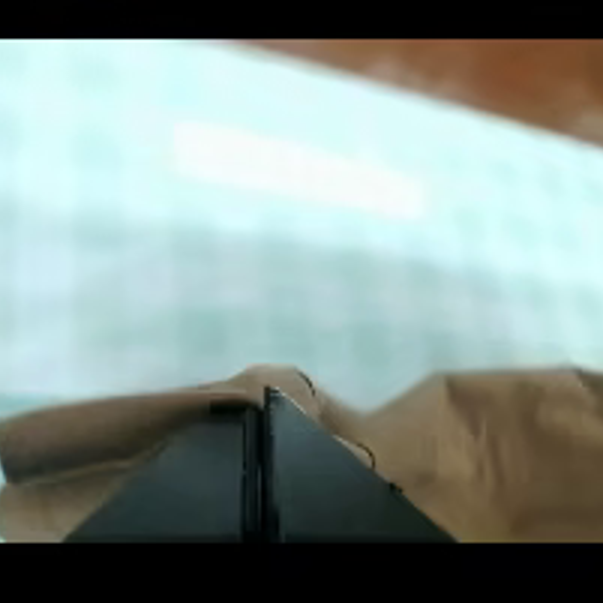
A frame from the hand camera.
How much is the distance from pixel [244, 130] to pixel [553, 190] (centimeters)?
40 cm

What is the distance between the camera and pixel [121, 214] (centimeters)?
54 cm

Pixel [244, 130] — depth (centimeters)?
64 cm

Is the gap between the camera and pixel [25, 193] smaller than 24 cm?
no

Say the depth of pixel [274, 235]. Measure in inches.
24 in

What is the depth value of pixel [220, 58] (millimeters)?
658 mm

